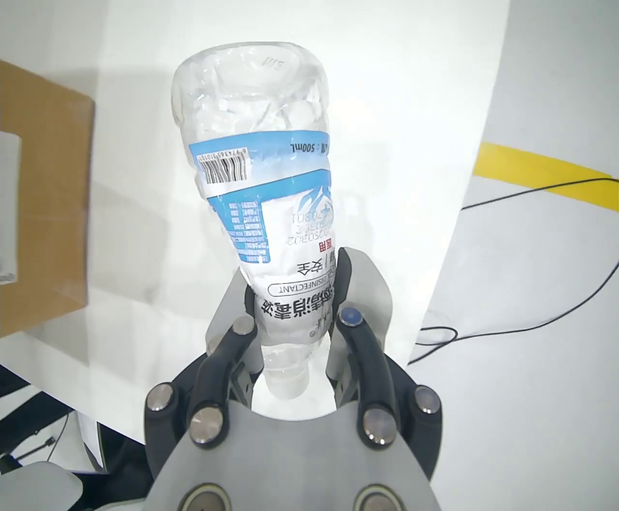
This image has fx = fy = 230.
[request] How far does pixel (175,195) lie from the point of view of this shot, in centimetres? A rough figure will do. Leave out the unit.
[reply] 22
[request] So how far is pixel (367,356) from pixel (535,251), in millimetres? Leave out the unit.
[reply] 920
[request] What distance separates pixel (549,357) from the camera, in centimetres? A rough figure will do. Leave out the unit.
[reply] 73
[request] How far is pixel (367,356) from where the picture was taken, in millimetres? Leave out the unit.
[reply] 73
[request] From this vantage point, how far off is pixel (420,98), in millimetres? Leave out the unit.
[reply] 166
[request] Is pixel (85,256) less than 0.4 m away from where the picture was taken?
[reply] yes
